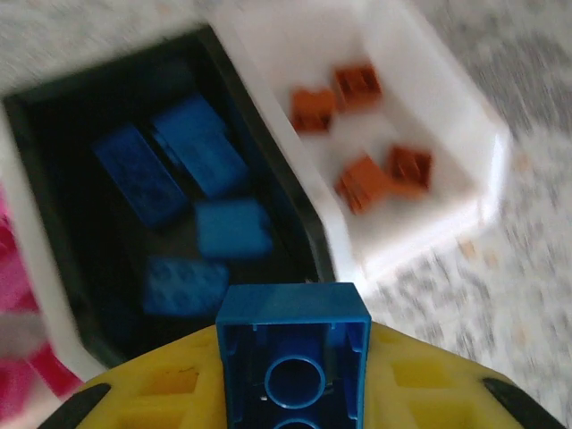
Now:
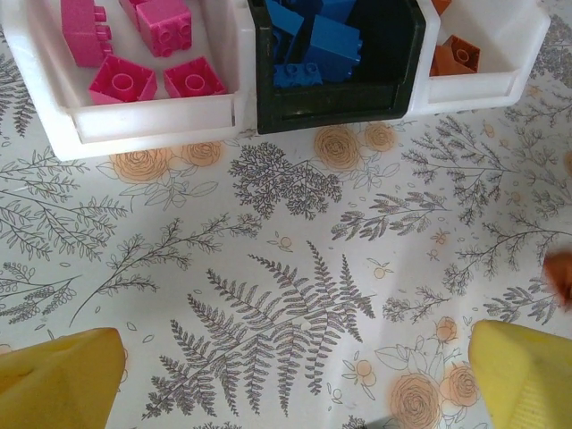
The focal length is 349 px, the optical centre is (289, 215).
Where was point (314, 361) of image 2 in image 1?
out of view
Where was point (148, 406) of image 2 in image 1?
out of view
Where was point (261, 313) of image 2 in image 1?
out of view
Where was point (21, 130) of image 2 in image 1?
out of view
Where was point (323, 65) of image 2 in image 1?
[224, 259]
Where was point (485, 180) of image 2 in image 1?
[474, 327]
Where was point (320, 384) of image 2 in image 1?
out of view
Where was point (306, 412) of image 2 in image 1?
out of view
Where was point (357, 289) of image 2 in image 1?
out of view
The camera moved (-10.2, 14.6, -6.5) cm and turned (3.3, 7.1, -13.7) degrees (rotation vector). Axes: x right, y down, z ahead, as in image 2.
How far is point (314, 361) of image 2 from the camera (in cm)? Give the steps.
Same point in image 1: out of view, so can't triangulate
Depth by eye ≈ 22.7 cm
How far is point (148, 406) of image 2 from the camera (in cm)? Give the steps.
Same point in image 1: out of view, so can't triangulate
Depth by eye ≈ 19.7 cm
